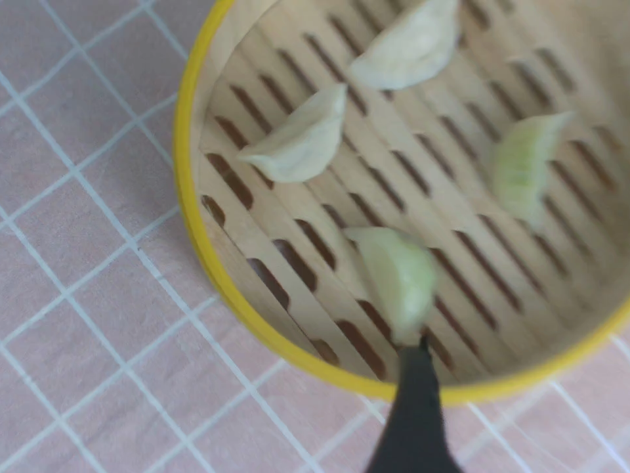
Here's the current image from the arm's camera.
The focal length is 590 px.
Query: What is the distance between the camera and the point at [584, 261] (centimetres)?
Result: about 26.7 centimetres
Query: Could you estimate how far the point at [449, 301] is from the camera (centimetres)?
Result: about 26.5 centimetres
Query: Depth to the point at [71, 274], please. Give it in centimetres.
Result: about 30.1 centimetres
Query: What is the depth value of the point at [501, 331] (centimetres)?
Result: about 26.2 centimetres
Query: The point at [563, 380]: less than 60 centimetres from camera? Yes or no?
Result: yes
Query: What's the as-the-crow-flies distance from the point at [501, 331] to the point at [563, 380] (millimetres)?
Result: about 63 millimetres
